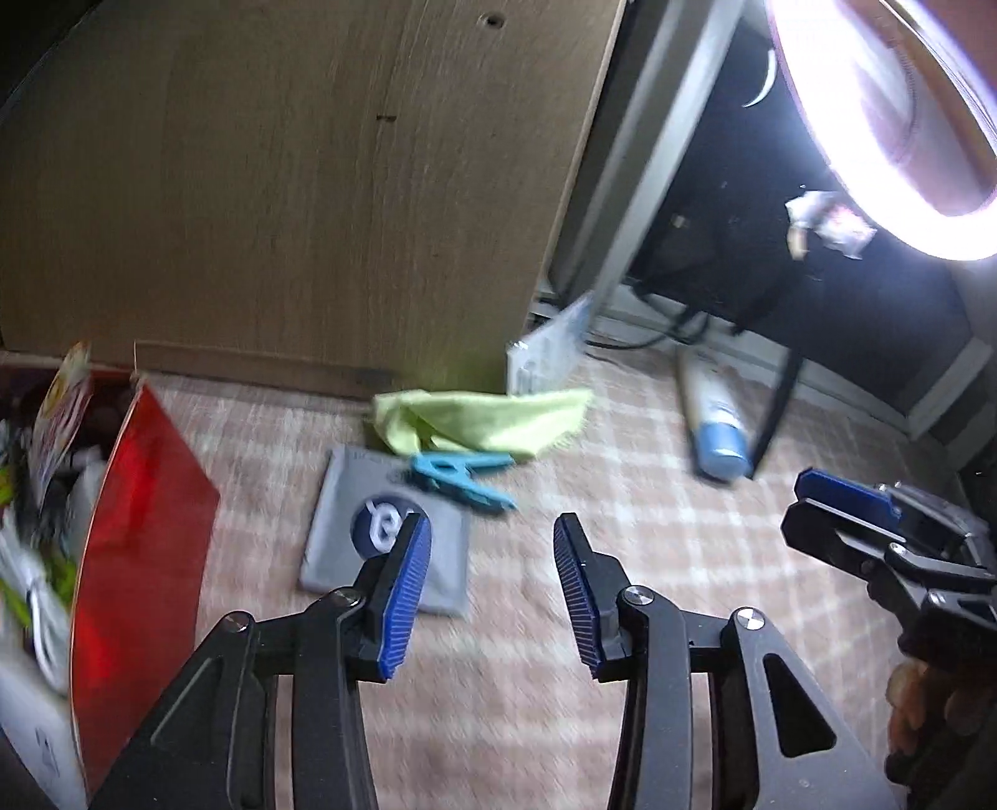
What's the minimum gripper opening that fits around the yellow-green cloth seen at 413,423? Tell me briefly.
Best guess: 1.3 inches.
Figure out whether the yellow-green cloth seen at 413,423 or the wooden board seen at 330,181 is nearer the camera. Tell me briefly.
Going with the wooden board.
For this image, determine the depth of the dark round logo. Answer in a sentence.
The camera is 7.2 inches from the dark round logo.
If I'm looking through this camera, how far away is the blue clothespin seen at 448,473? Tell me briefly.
7.9 inches from the camera.
